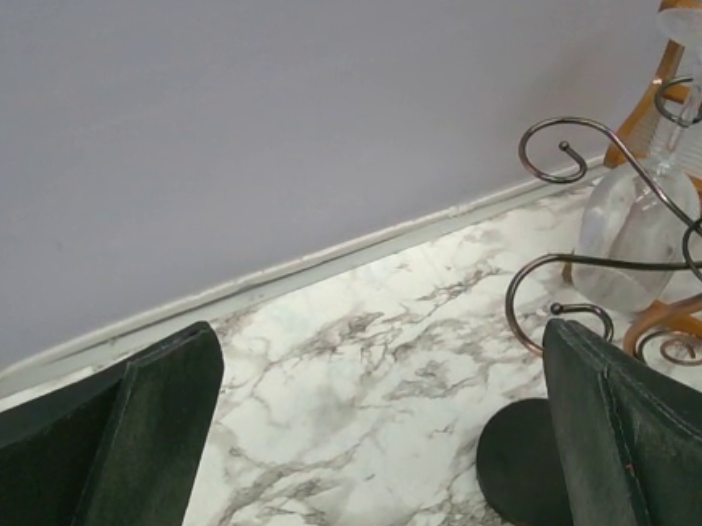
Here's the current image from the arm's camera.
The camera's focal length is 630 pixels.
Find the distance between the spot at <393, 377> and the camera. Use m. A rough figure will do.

0.63 m

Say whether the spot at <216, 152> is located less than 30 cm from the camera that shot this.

no

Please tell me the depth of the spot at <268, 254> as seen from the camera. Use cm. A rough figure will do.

73 cm

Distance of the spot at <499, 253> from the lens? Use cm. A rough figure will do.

72 cm

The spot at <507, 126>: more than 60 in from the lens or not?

no

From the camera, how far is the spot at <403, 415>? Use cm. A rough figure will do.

61 cm

